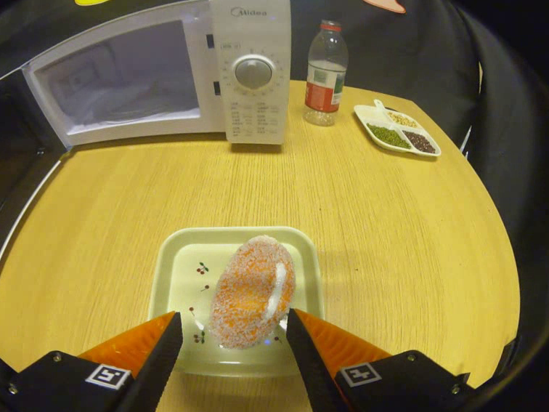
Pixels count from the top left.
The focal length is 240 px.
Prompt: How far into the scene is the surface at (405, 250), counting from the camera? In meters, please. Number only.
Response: 0.230

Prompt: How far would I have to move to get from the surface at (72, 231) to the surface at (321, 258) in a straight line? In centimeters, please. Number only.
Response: 29.9

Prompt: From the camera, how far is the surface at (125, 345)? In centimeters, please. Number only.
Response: 7.8

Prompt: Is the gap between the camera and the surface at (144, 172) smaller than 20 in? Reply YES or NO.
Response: YES

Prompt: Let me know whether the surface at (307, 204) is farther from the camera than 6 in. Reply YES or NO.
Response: YES

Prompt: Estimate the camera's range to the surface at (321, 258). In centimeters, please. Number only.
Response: 22.1

